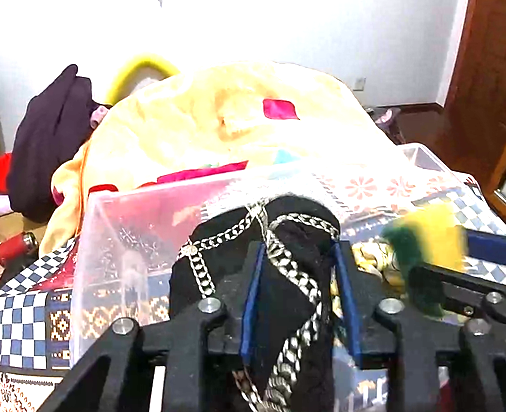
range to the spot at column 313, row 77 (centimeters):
75.1
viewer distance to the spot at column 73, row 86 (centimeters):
68.1
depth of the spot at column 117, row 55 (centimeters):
117.0
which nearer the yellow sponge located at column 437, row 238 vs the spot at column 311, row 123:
yellow sponge located at column 437, row 238
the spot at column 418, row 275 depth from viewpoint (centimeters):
12.4
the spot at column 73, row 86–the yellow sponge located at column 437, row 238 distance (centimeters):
90.6
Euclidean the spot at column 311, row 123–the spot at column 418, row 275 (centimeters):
54.6
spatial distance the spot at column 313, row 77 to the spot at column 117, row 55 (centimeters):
101.0
